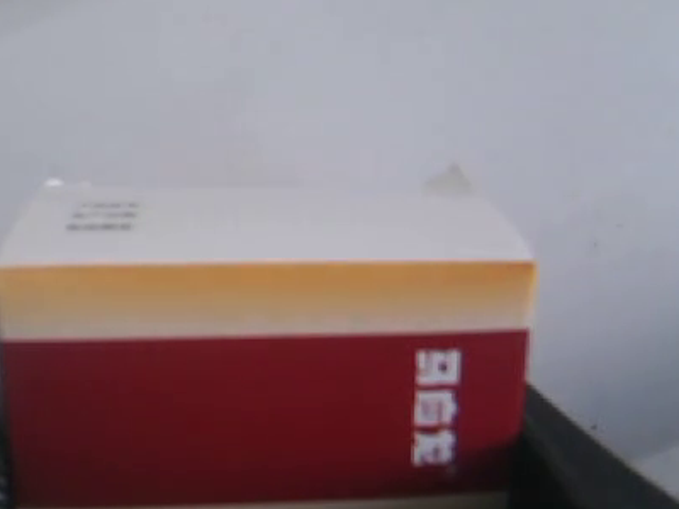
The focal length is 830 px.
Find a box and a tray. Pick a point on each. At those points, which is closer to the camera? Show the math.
Box: pixel (262, 382), depth ≈ 9.0 cm
Tray: pixel (557, 9), depth ≈ 20.7 cm
Compare the depths: 9.0 < 20.7
Answer: box
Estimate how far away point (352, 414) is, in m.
0.091
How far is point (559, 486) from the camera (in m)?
0.084
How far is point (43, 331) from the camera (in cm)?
8.7
